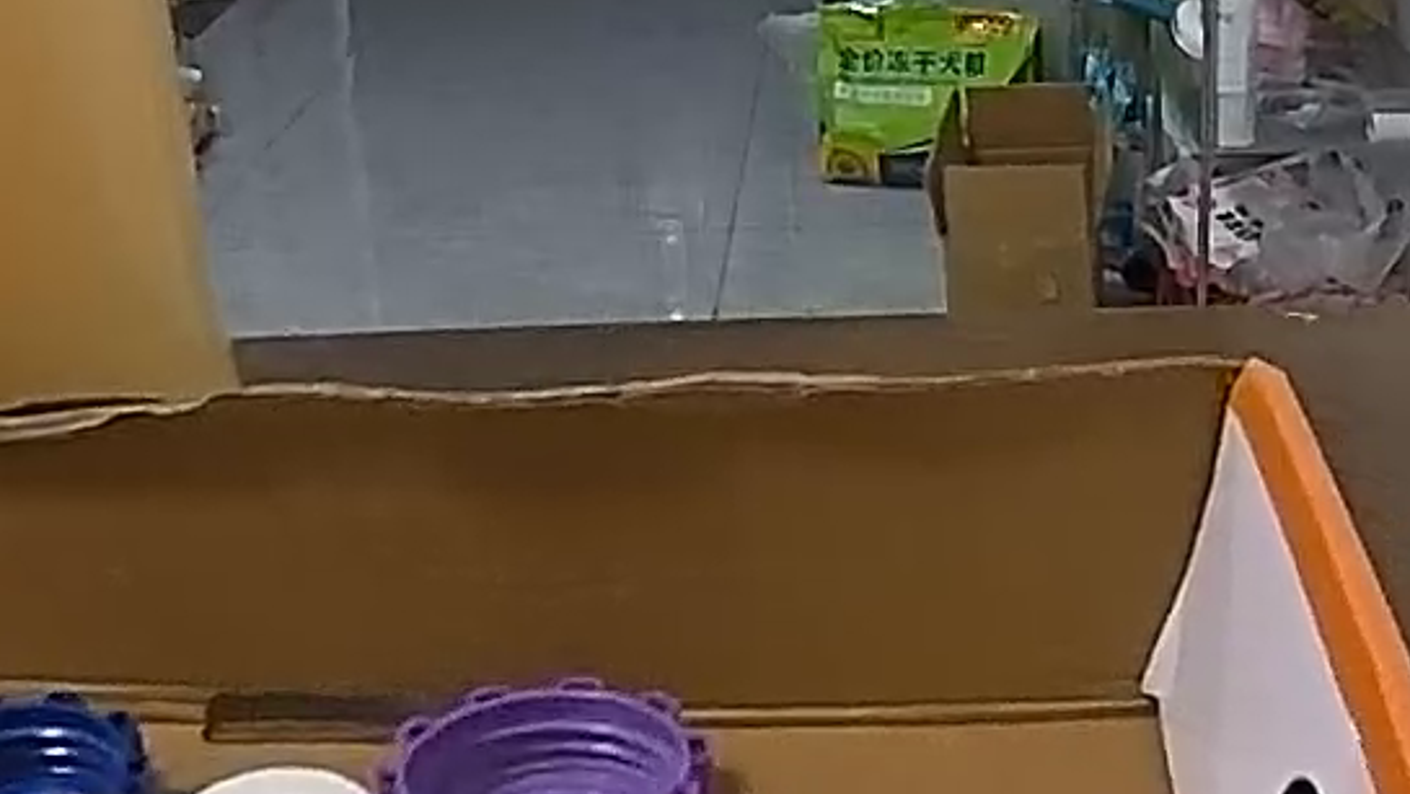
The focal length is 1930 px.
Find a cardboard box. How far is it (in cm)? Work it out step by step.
Position in the image: (1025, 156)
Edge pixels: (932, 201), (1101, 196)
Span in the image = √((1101 - 932)² + (201 - 196)²) = 169 px
Real span ≈ 18.0 cm
Distance from the camera = focal length · real span / span in the image = 1930 · 18.0 / 169 = 205.6 cm
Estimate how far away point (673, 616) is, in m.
0.335
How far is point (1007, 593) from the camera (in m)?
0.330
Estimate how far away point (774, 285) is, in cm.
250.4
